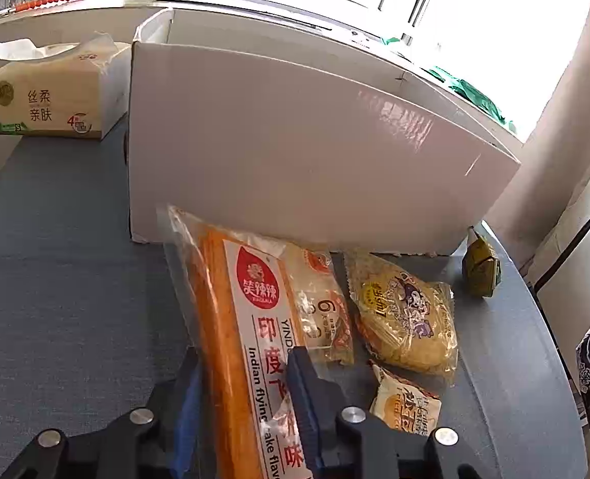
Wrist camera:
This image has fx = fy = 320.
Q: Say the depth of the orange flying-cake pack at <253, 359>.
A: 10.7 cm.
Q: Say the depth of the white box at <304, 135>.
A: 15.1 cm.
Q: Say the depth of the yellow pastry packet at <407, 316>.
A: 18.7 cm.
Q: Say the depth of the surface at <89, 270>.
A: 15.1 cm.
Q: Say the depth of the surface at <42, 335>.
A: 11.5 cm.
